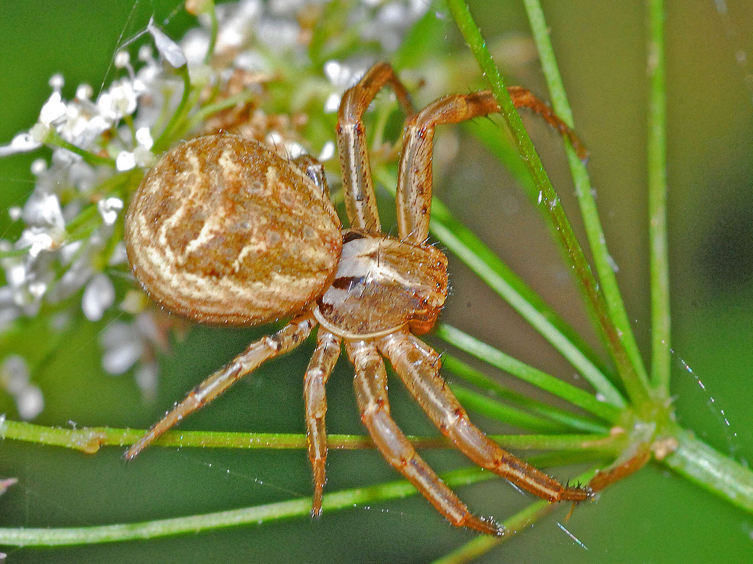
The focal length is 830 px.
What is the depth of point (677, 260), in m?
0.02
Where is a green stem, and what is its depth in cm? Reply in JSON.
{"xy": [510, 291], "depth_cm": 1.7}
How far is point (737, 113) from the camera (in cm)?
2.2
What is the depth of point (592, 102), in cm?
2.3
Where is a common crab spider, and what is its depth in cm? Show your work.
Pixel: (321, 277)
Opposite edges: (196, 138), (547, 499)
Size in pixels = sqrt((547 - 196)^2 + (499 - 138)^2) = 504 px
Physical size: about 1.0 cm
Distance from the camera = focal length * physical size / size in pixels = 830 * 1.0 / 504 = 1.6 cm
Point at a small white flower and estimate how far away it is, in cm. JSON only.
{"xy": [120, 346], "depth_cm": 1.9}
